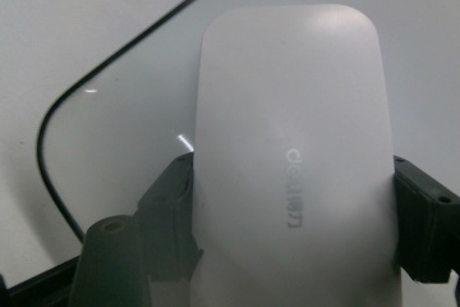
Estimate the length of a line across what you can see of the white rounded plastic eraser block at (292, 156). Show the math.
Real size ≈ 6.1 cm
Opposite edges: (194, 156), (391, 156)
Size in the image = 391 - 194 = 197 px
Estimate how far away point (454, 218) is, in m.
0.067
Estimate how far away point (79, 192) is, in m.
0.148
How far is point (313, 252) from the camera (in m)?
0.076
